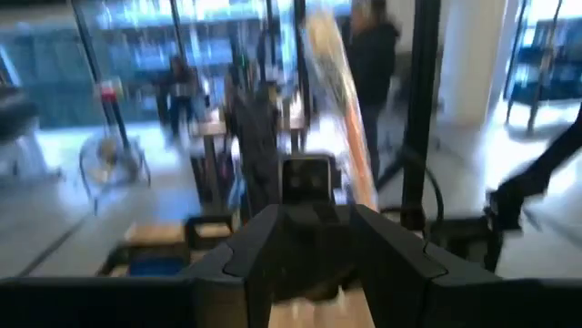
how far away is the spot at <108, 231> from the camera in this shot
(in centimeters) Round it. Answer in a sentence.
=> Looking through the camera, the spot at <108, 231> is about 251 centimeters away.
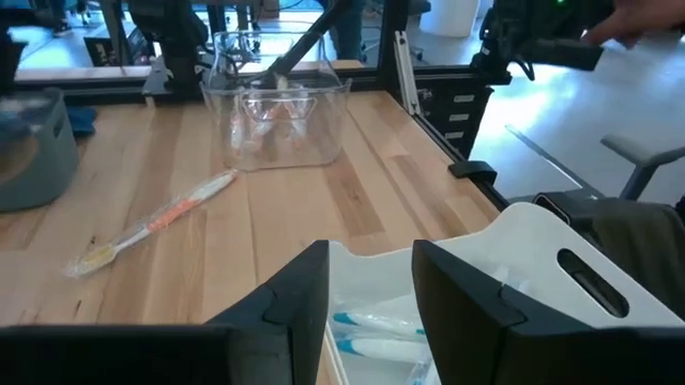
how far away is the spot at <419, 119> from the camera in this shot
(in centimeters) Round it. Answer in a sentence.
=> Looking through the camera, the spot at <419, 119> is about 58 centimeters away.
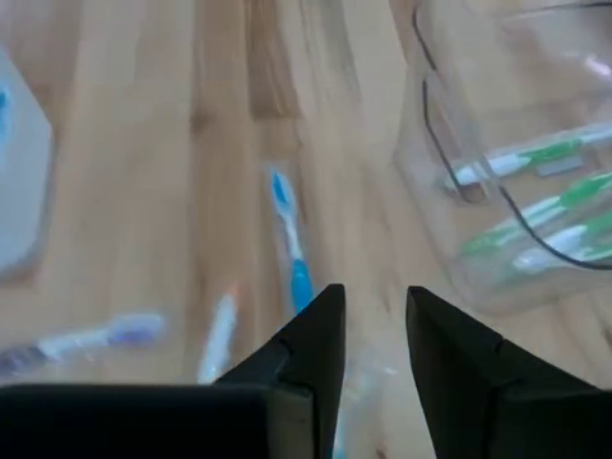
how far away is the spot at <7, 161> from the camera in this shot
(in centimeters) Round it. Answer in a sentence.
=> Looking through the camera, the spot at <7, 161> is about 24 centimeters away.
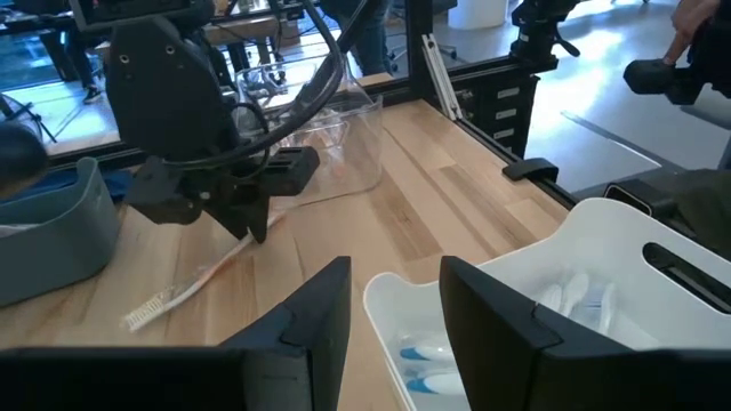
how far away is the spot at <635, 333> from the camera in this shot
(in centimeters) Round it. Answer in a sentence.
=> Looking through the camera, the spot at <635, 333> is about 25 centimeters away.
